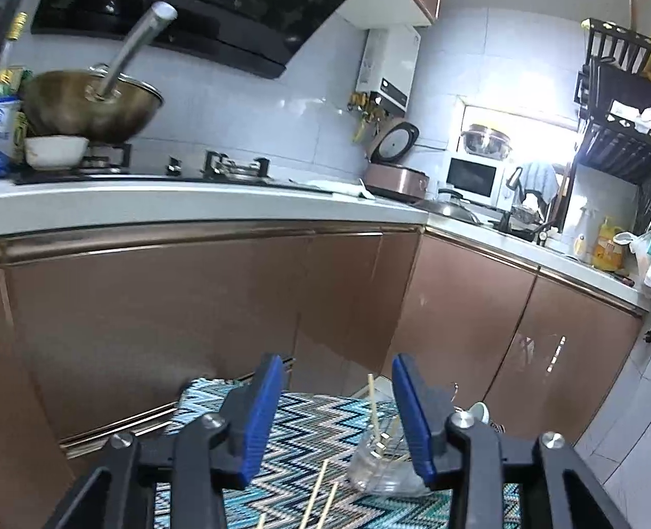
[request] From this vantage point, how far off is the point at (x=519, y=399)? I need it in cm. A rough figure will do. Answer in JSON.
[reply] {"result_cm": 92}
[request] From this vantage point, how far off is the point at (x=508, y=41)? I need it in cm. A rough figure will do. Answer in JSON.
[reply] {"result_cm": 122}
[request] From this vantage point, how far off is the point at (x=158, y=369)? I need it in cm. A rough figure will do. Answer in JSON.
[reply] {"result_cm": 45}
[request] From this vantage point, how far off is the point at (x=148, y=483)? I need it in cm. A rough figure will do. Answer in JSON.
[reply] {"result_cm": 6}
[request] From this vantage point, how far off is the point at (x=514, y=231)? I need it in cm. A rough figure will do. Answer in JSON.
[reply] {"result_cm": 126}
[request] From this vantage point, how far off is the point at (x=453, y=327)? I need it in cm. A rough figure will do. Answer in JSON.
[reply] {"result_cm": 107}
